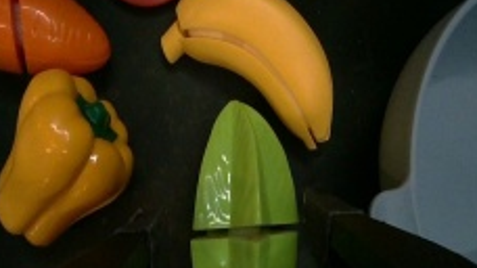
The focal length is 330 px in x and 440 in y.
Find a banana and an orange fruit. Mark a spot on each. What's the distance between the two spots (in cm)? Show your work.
Banana: pixel (268, 45), depth ≈ 14.9 cm
Orange fruit: pixel (24, 19), depth ≈ 13.7 cm
Difference across the image ≈ 10.5 cm
Depth difference = 14.9 - 13.7 = 1.2 cm
Distance = √(difference across the image² + depth difference²) = √(10.5² + 1.2²) = 10.6 cm
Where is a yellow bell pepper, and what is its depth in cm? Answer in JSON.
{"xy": [61, 160], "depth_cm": 12.3}
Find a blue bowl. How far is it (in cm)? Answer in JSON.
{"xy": [444, 112], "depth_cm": 18.1}
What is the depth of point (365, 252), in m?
0.096
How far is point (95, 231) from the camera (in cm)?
16.7
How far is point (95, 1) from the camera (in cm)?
17.2
